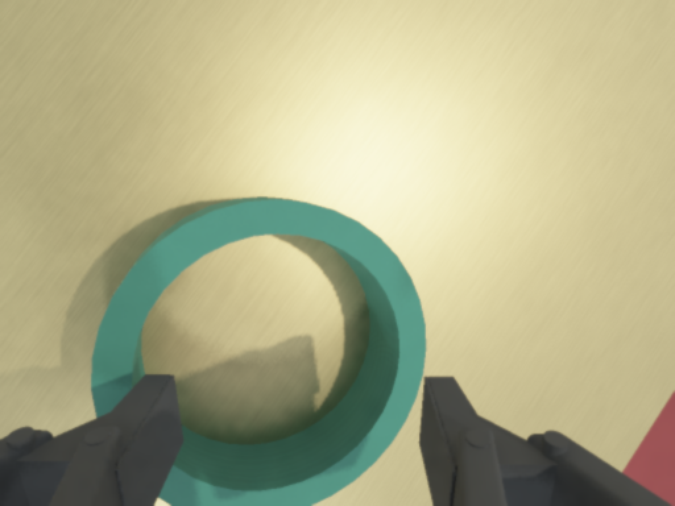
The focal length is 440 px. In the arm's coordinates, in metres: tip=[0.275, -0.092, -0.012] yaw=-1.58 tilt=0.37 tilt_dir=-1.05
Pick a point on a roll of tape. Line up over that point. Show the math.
Roll of tape: pixel (322, 444)
Where the gripper would land: (273, 353)
Offset right in the image ≈ 0.014 m
Offset up in the image ≈ -0.028 m
Image right, in the arm's axes = (cos(yaw), sin(yaw)) = (cos(-1.58), sin(-1.58)) = (-0.009, -1.000)
Image up, in the arm's axes = (-sin(yaw), cos(yaw)) = (1.000, -0.009)
Move = offset right × image right + offset up × image up = 0.014 × (-0.009, -1.000) + (-0.028) × (1.000, -0.009) = (-0.028, -0.014) m
New position = tip + move = (0.275, -0.092) + (-0.028, -0.014) = (0.247, -0.106) m
Distance to move = √((-0.028)² + (-0.014)²) = 0.031 m
Lined up already (within 0.02 m)? 0.031 ≥ 0.02, so no
